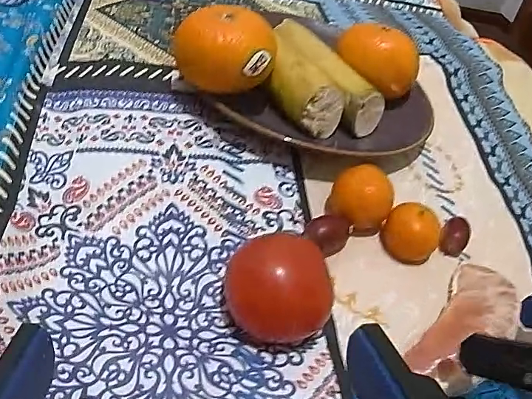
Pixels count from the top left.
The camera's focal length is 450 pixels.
Operator: Should a rope on the dark round plate seen at [408, 118] be pulled rightwards to centre it in the frame?
(a) no
(b) yes
Robot: (a) no
Operator: Splitting the photo down the middle, which half would be wrong to throw away if the part of the dark round plate seen at [408, 118] is needed, left or right?
(a) right
(b) left
Robot: (a) right
